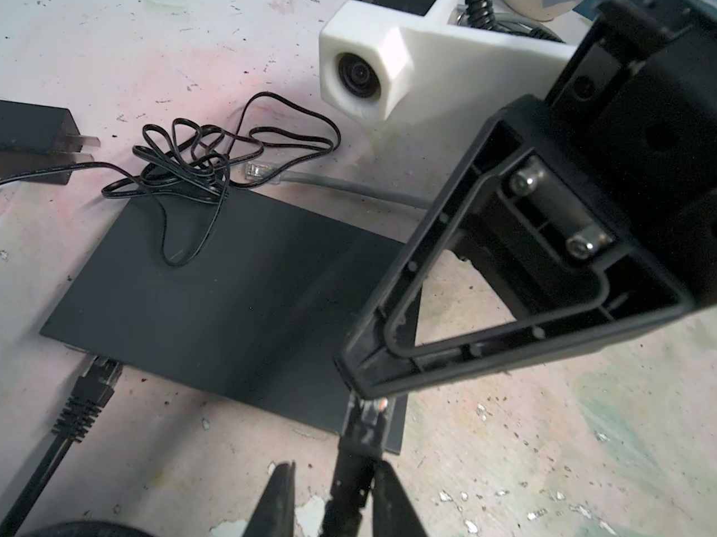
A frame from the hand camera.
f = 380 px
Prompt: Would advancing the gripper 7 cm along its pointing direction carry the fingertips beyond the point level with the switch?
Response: No

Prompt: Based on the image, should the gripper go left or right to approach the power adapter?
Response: Left

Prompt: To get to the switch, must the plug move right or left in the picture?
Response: Left

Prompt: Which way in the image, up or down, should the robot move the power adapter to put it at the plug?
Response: Down

